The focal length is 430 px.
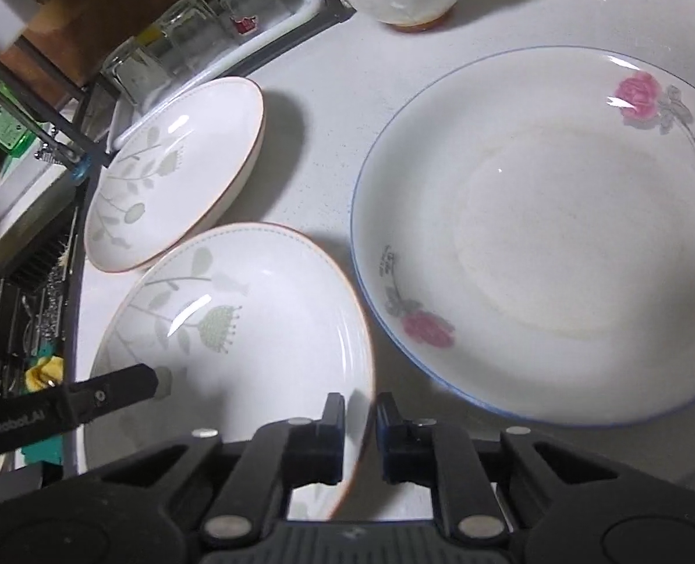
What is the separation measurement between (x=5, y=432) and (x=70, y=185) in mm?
457

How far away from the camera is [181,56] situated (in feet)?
1.29

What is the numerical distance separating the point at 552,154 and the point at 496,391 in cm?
13.1

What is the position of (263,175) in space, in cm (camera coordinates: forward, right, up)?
(29.8, -6.0, 7.6)

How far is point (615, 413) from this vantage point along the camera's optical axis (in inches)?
4.91

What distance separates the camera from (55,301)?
43.2cm

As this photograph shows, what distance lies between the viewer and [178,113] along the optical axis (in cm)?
34.8

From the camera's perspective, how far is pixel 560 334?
0.554 feet

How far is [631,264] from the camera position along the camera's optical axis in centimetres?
16.6

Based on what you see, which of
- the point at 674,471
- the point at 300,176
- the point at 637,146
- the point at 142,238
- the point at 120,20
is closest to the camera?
the point at 674,471

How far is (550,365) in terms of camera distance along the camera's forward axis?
0.16 m

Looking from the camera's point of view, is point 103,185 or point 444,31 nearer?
point 444,31

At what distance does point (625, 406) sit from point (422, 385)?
3.55 inches

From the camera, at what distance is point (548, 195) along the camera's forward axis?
0.645 feet

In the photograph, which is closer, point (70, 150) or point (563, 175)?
point (563, 175)

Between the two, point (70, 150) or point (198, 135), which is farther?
point (70, 150)

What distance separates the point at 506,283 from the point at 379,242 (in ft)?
0.20

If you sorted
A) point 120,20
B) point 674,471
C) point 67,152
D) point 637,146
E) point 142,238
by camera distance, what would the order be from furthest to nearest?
point 67,152 > point 120,20 > point 142,238 > point 637,146 > point 674,471

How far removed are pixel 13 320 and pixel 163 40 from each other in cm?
44.6

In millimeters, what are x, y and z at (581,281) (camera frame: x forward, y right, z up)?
(173, 105, 1)

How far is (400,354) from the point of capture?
7.74 inches

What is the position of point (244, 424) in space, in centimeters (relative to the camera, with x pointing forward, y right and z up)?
(19.3, -4.9, -6.8)

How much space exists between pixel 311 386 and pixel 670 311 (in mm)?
162
